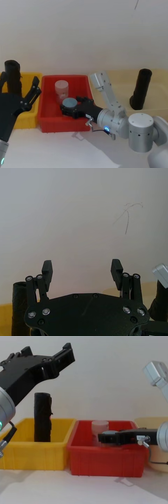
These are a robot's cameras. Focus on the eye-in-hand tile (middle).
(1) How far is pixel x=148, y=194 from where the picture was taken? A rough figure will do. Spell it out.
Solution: six hundred sixty-one millimetres
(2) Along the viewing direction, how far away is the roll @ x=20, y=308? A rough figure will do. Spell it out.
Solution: three hundred thirty-two millimetres
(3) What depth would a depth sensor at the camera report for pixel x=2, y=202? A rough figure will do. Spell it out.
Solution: four hundred twenty-eight millimetres
